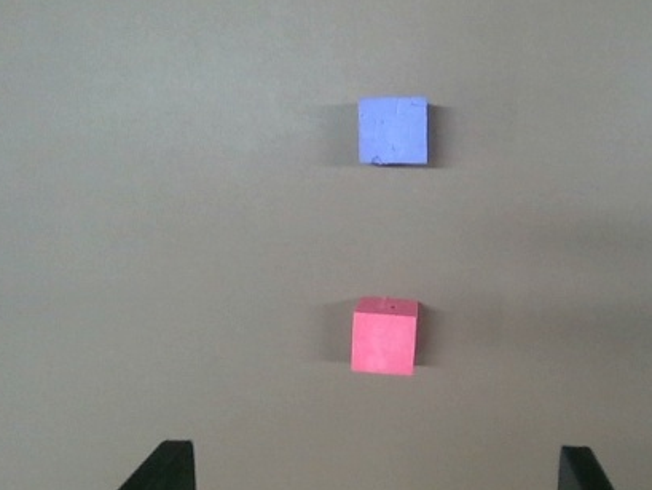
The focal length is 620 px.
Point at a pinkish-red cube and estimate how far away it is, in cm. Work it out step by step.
Pixel: (383, 334)
Endpoints: (381, 374), (387, 298)
Apparent size = sqrt((387 - 381)^2 + (374 - 298)^2) = 76 px
Actual size ≈ 7.6 cm
Depth = focal length * actual size / apparent size = 620 * 7.6 / 76 = 62.0 cm
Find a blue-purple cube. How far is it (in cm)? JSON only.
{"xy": [392, 130], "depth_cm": 55.9}
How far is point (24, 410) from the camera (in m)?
0.67
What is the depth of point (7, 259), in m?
0.65
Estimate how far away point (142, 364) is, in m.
0.66
